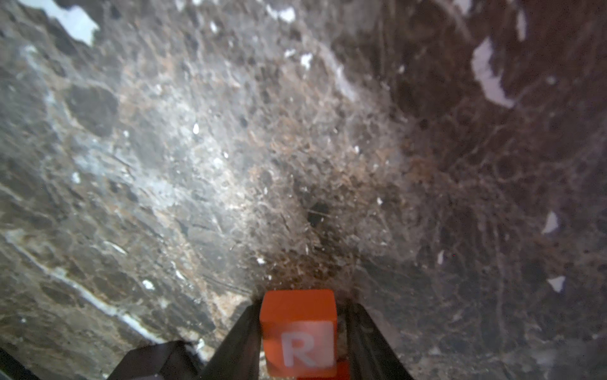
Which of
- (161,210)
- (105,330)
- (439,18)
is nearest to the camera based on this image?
(439,18)

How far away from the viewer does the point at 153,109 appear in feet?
0.231

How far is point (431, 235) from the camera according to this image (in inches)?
3.22

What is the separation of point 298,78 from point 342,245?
5.8cm

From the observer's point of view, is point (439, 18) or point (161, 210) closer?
point (439, 18)

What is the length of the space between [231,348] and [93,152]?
0.080 m

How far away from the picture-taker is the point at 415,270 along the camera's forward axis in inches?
3.42

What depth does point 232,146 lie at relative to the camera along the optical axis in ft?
0.241

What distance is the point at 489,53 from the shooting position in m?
0.063

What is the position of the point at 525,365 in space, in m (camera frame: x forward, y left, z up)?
(0.101, -0.108, -0.076)

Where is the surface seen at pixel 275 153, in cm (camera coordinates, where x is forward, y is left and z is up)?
(7.4, 0.9, 1.3)

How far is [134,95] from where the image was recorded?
6.9 cm

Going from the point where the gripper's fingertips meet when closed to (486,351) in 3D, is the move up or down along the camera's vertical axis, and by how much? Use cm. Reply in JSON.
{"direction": "down", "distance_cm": 1.7}

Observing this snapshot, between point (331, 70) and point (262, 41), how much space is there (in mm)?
22

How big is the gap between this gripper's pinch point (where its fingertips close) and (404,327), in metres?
0.047

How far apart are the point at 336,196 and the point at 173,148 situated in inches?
2.35

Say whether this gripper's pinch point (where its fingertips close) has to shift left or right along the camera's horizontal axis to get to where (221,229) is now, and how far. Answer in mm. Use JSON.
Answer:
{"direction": "left", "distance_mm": 32}

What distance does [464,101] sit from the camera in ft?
0.221

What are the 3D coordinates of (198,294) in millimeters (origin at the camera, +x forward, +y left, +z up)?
(94, 45, -41)

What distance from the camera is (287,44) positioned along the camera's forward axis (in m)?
0.064

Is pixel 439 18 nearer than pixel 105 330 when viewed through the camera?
Yes

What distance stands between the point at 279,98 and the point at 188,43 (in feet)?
0.101

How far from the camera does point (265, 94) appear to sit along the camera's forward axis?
0.068m

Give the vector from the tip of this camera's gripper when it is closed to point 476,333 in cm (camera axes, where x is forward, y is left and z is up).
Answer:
(0.1, -7.9, -0.8)

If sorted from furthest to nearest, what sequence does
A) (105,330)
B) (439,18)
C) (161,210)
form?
(105,330) → (161,210) → (439,18)

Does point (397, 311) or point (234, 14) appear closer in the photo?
point (234, 14)

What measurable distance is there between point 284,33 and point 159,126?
50 millimetres
